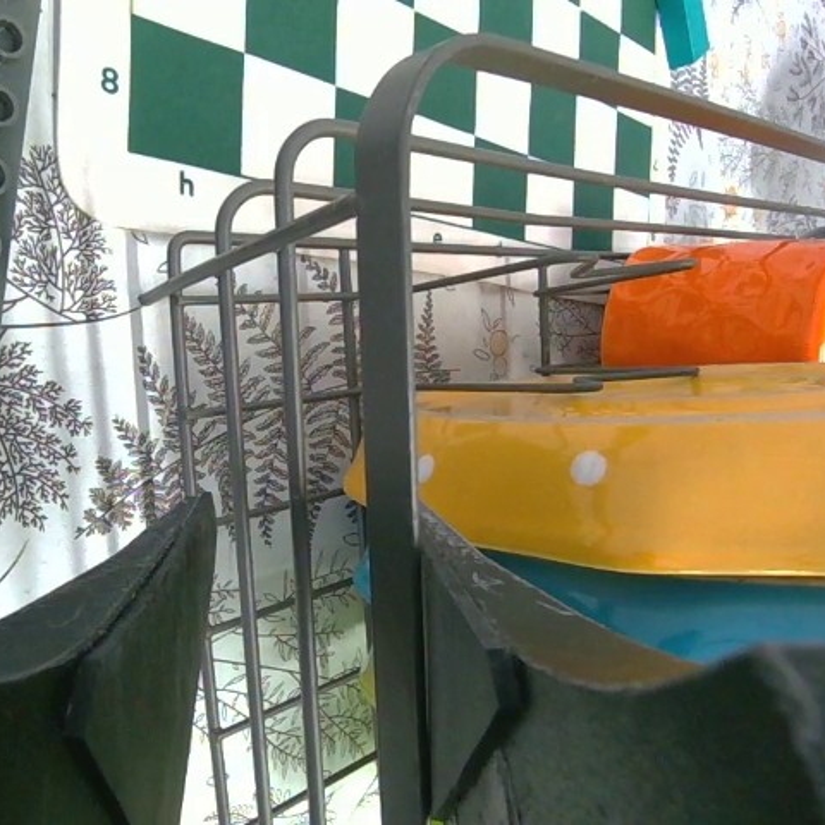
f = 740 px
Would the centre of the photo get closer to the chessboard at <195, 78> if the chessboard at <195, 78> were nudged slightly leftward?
no
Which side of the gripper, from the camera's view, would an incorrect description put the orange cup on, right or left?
left
